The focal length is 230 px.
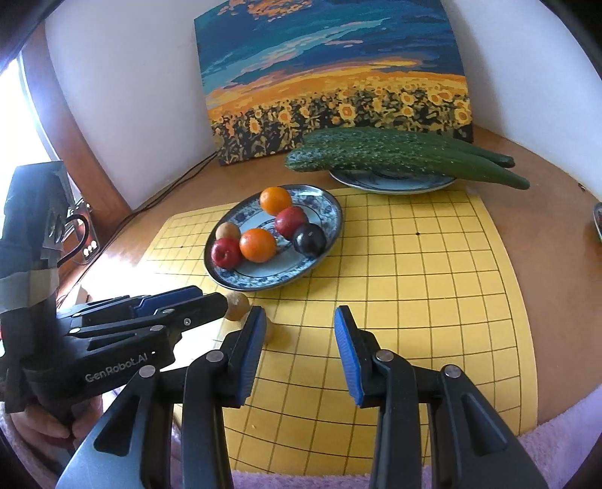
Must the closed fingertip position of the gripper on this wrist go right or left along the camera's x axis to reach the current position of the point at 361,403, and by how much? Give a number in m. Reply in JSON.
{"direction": "right", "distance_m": 0.019}

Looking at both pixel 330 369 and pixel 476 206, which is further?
pixel 476 206

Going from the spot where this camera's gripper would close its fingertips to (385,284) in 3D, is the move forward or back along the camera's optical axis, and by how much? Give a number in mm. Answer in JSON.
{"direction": "forward", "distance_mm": 42}

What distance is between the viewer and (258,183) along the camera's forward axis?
1.140 feet

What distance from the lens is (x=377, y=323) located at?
15.3 centimetres

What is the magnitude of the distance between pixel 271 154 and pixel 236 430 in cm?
41.9

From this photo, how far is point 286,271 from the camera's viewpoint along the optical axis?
0.662ft

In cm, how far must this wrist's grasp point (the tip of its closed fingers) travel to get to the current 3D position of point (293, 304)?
5.5

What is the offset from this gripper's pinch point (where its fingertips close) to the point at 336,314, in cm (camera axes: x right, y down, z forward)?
(1.7, -0.5, -1.5)

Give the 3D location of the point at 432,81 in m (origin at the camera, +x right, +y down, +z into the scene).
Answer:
(0.209, -0.274, 0.251)

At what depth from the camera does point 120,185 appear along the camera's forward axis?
1.441 feet

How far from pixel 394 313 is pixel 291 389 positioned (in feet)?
0.29

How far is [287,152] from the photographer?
0.40m

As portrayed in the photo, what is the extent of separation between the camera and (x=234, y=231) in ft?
0.77

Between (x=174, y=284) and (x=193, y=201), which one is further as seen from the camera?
(x=193, y=201)

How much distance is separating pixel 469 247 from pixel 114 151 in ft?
2.26

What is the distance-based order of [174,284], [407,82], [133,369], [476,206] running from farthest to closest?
[407,82]
[174,284]
[476,206]
[133,369]

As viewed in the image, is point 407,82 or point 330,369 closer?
point 330,369

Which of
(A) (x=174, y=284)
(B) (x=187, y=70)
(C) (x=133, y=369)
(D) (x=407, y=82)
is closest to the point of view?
(C) (x=133, y=369)

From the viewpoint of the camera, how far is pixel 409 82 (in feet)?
0.87

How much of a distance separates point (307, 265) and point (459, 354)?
138 millimetres

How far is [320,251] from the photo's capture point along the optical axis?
0.19 metres

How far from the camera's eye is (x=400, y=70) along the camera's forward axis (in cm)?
25.9

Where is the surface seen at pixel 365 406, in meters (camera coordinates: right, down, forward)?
(0.022, 0.052, 0.064)

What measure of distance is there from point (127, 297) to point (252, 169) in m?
0.31

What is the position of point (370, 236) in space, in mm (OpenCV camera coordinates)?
(63, -15, 208)

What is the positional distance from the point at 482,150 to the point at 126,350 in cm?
32.4
